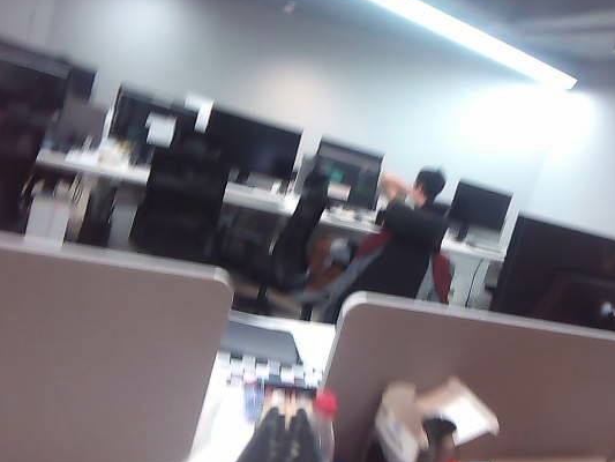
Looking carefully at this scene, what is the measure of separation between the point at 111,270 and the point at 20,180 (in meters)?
2.250

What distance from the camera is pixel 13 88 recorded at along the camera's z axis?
2.528 meters

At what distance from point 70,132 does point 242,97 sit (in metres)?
1.919

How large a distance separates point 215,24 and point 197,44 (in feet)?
0.726

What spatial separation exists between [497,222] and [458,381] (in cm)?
359.6

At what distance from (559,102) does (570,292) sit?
4577 millimetres

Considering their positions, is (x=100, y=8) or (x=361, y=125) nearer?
(x=100, y=8)

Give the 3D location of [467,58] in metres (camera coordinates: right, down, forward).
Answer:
(1.567, -1.687, 5.048)

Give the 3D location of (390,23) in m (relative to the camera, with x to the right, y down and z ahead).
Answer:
(0.770, -1.918, 4.817)

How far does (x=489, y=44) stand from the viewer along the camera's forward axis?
14.572 ft

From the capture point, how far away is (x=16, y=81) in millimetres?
2530

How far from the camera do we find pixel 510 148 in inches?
211.80

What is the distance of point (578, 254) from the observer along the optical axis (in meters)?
1.508

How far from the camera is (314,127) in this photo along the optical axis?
4872mm

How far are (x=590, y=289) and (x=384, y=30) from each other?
12.703 feet

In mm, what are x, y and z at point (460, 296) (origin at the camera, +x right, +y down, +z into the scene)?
(1267, 539, 4275)

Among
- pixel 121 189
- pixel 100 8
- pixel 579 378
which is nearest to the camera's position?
pixel 579 378

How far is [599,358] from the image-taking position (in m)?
1.086

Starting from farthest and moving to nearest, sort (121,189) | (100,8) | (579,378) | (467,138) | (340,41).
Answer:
1. (467,138)
2. (340,41)
3. (100,8)
4. (121,189)
5. (579,378)

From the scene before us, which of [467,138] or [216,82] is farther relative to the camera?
[467,138]

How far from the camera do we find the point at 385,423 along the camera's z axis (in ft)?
2.873

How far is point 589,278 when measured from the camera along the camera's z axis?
5.015 ft

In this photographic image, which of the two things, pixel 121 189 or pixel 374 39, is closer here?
pixel 121 189
